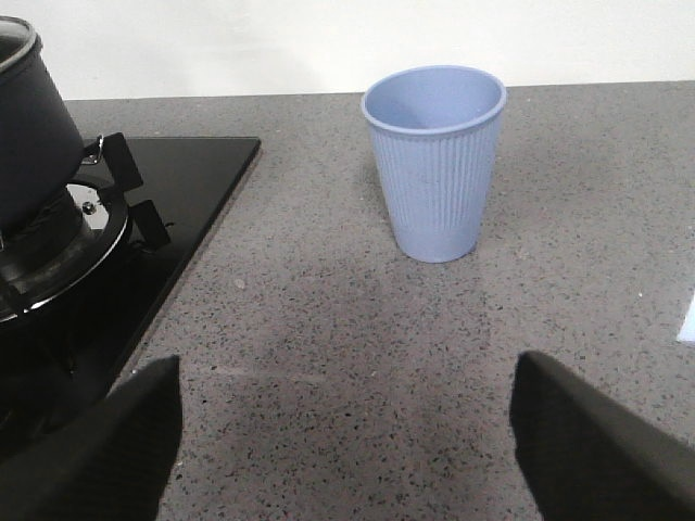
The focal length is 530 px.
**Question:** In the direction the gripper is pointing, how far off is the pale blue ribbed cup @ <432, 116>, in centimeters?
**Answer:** 25.3 cm

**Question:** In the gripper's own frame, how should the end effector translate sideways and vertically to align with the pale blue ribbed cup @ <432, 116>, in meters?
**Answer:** 0.055 m to the right; 0.030 m up

